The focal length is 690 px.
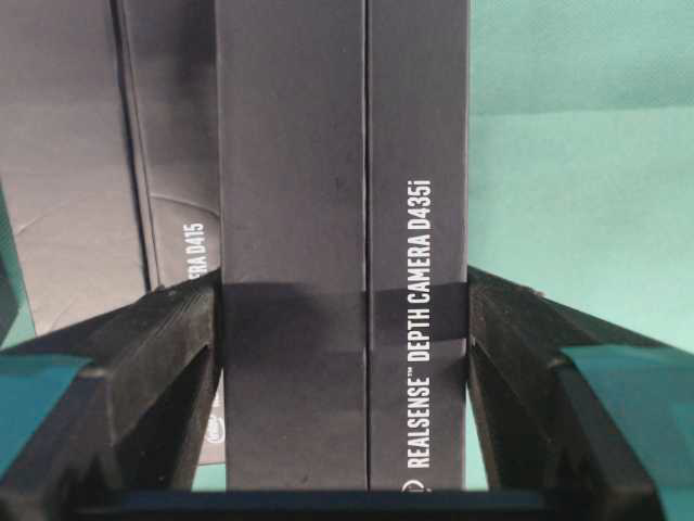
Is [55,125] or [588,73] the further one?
[588,73]

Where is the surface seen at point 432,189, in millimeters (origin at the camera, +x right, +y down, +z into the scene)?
(19, -13, 139)

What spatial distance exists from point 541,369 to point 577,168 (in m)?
0.196

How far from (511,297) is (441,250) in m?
0.018

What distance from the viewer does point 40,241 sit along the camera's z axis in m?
0.171

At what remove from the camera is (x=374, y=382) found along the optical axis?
0.143 meters

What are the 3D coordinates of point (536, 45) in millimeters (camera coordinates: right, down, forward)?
(74, -78, 254)

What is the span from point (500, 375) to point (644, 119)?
0.179m

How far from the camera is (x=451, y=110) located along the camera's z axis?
0.447 ft

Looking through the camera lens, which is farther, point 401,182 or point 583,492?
point 401,182

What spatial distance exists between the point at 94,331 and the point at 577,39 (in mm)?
213

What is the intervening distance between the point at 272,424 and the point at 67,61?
0.302 feet

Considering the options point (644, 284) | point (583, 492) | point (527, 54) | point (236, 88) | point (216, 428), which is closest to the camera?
point (583, 492)

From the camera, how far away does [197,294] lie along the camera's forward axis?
13.5 centimetres

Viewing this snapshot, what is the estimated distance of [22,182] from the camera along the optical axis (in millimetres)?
164

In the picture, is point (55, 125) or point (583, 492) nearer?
point (583, 492)

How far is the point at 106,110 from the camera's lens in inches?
6.25

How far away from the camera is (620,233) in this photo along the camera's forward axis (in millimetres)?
299

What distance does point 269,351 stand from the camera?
141mm

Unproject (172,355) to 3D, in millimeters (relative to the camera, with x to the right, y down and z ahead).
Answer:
(-28, 18, 121)

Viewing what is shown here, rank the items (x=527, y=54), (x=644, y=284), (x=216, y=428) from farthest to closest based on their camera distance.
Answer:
(x=644, y=284), (x=527, y=54), (x=216, y=428)

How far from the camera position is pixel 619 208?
292 millimetres
